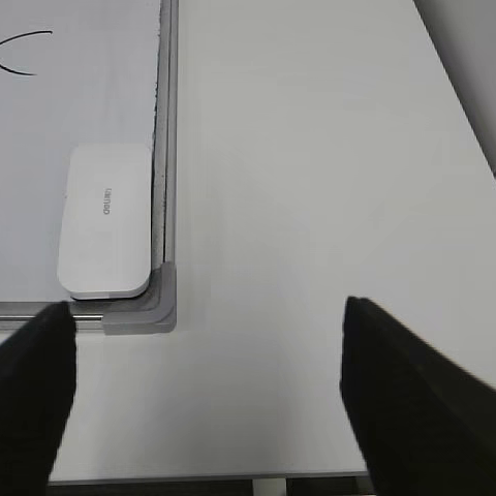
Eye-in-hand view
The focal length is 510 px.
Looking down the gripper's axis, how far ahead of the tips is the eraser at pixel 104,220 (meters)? 0.222 meters or so.
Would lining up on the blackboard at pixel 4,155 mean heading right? no
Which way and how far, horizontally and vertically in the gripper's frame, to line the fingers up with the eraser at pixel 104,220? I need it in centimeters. Move the gripper 6.7 centimeters left and 6.6 centimeters down.
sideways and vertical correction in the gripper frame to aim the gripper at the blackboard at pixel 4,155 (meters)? Shift 0.160 meters left and 0.044 meters down.
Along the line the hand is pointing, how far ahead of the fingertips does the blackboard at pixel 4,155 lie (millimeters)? About 308 millimeters.
